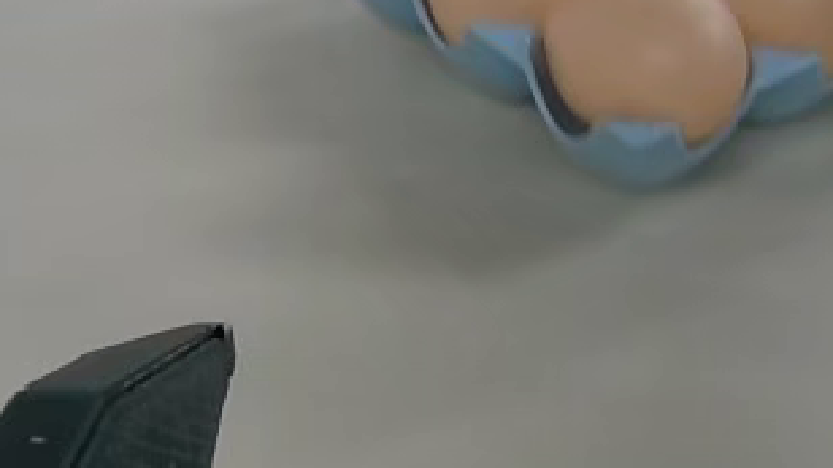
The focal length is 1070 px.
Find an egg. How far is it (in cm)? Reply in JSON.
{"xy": [642, 44], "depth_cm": 23.4}
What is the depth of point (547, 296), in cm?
22.6
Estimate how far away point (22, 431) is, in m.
0.072
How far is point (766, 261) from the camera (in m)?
0.241
